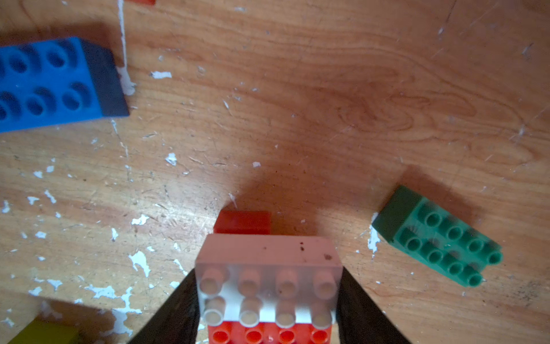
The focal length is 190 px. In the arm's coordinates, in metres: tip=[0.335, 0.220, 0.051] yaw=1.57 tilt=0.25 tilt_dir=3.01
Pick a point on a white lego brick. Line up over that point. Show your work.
White lego brick: pixel (268, 277)
Spot straight below the gripper: (270, 278)
Error right in the image ~ -0.001 m
Error up in the image ~ 0.011 m
Image right, in the arm's axes = (cos(yaw), sin(yaw)) = (cos(1.57), sin(1.57)) = (0.001, 1.000)
Image up, in the arm's axes = (-sin(yaw), cos(yaw)) = (-1.000, 0.001)
Move = error right * image right + error up * image up = -0.001 * (0.001, 1.000) + 0.011 * (-1.000, 0.001) = (-0.011, -0.001) m
New position = tip + move = (0.335, 0.220) + (-0.011, -0.001) = (0.324, 0.219) m
Distance to move = sqrt((-0.011)**2 + (-0.001)**2) = 0.011 m
Lined up before moving (within 0.02 m)? 0.011 < 0.02, so yes
